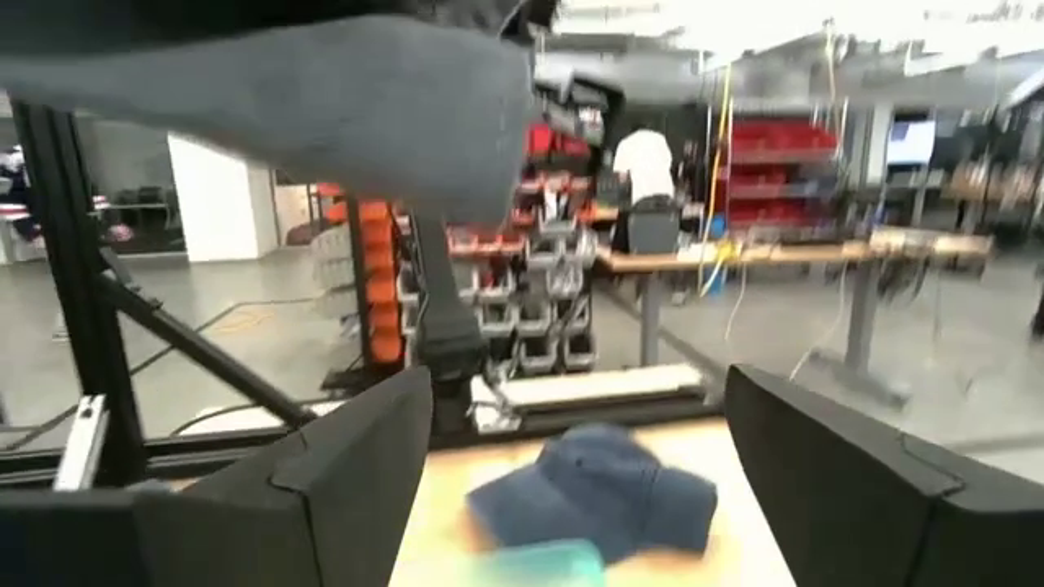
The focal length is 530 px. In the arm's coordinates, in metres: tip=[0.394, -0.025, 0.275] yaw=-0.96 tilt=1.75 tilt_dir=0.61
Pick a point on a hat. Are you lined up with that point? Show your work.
Hat: pixel (596, 494)
Where the gripper would land if lowered straight down: below the image
Gap right in the image: about 0.042 m
Gap up in the image: about 0.326 m
Image right, in the arm's axes = (cos(yaw), sin(yaw)) = (cos(-0.96), sin(-0.96)) = (0.574, -0.819)
Image up, in the arm's axes = (-sin(yaw), cos(yaw)) = (0.819, 0.574)
Move = gap right * image right + gap up * image up = 0.042 * (0.574, -0.819) + 0.326 * (0.819, 0.574) = (0.291, 0.153) m
New position = tip + move = (0.394, -0.025) + (0.291, 0.153) = (0.685, 0.128) m
Length of the move = sqrt(0.291^2 + 0.153^2) = 0.329 m
Lined up (within 0.02 m)? 0.329 >= 0.02, so no
